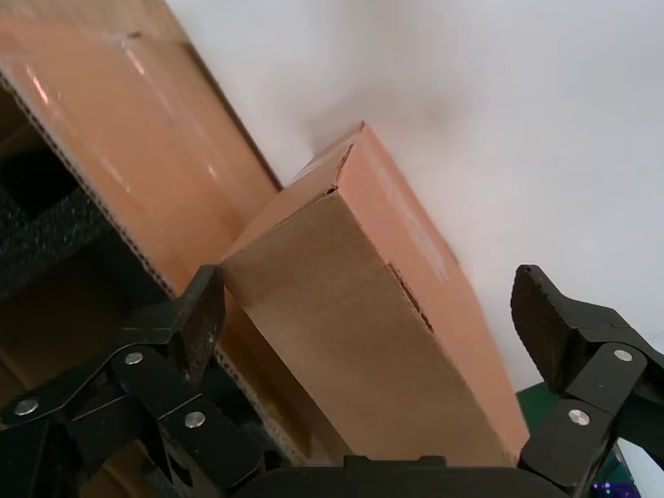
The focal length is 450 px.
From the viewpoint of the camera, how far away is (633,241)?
42.4 centimetres

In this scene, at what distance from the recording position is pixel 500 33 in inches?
15.02

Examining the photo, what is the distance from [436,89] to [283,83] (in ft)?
0.441

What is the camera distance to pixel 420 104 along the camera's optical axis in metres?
0.402

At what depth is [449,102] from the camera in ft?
1.315

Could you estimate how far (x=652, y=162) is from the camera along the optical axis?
39.8cm

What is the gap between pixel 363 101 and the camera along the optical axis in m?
0.402

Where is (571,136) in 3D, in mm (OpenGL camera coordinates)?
(211, 99, -397)

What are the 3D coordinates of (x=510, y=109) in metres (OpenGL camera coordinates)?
(0.158, 0.123, -0.398)

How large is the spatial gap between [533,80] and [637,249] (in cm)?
19.1

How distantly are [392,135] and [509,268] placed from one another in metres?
0.177

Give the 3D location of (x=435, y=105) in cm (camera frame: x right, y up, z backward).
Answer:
(9.2, 12.8, -40.2)

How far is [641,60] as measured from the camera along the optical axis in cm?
37.3

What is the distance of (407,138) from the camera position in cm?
41.1

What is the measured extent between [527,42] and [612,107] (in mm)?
93

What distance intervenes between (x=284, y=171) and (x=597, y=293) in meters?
0.331

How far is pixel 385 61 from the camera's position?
0.391 meters

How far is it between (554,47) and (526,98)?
0.044 m
